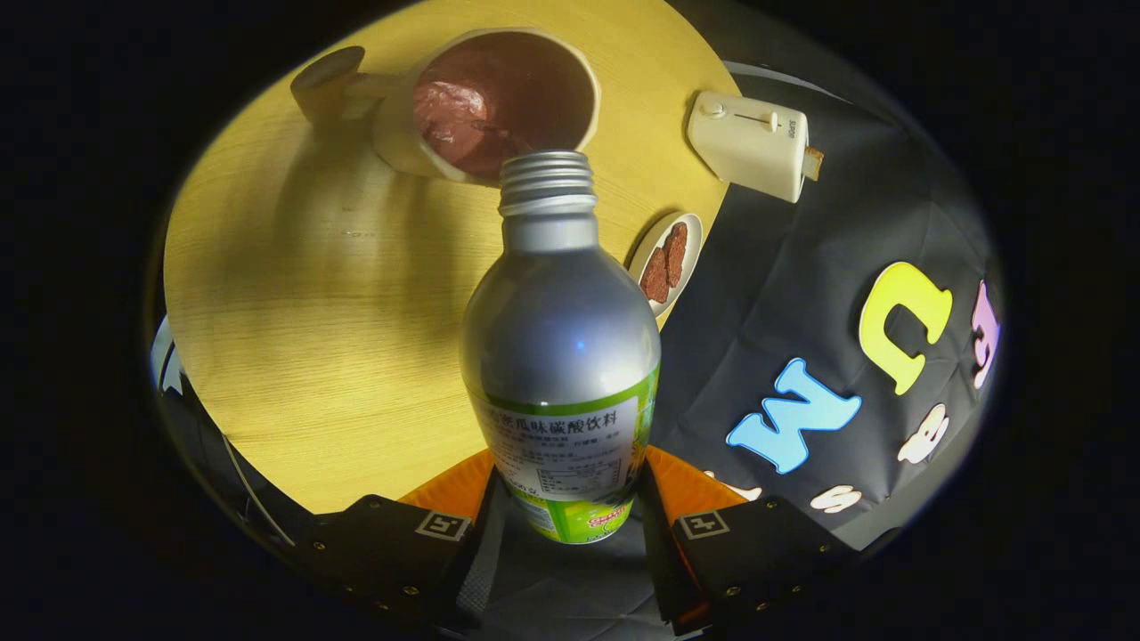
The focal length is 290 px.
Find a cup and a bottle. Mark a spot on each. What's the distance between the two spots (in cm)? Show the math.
Cup: pixel (449, 134), depth ≈ 14.0 cm
Bottle: pixel (559, 323), depth ≈ 6.9 cm
Difference in the image plane ≈ 17.4 cm
Depth difference = 14.0 − 6.9 = 7.1 cm
Total distance = √(difference in the image plane² + depth difference²) = √(17.4² + 7.1²) = 18.8 cm
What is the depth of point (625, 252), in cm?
37.0
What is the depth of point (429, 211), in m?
0.181
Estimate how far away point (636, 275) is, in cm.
37.9
